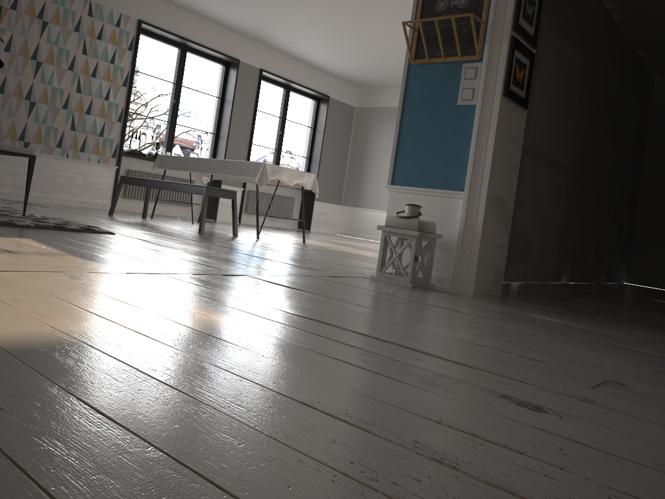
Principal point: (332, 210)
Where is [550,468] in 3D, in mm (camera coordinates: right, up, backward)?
(334, -395, -880)

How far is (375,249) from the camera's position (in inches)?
289

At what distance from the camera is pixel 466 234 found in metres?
3.39

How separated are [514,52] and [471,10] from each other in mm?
399

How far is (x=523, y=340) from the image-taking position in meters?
2.02

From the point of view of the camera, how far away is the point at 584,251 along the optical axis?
648cm

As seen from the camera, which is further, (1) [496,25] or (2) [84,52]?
(2) [84,52]

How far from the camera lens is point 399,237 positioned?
11.0ft

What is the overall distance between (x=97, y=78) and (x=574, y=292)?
20.4 ft

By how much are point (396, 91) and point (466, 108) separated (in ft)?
25.7

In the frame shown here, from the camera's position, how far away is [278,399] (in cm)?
102

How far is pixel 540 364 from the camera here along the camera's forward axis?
1657 millimetres

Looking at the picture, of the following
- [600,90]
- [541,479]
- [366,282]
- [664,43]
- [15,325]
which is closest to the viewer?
[541,479]

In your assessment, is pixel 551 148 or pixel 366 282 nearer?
pixel 366 282

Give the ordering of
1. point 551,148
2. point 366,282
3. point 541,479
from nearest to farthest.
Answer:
point 541,479, point 366,282, point 551,148

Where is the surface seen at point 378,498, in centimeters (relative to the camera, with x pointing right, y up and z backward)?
(6, -35, -70)

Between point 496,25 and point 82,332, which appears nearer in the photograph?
point 82,332

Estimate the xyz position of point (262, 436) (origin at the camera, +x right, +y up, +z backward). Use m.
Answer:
(-0.10, -0.33, -0.84)

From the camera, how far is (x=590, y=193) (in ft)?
21.2

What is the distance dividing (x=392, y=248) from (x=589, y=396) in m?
2.02

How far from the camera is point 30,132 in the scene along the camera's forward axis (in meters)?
6.93

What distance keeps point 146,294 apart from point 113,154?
21.2 ft

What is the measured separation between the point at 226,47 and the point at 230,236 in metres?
4.40
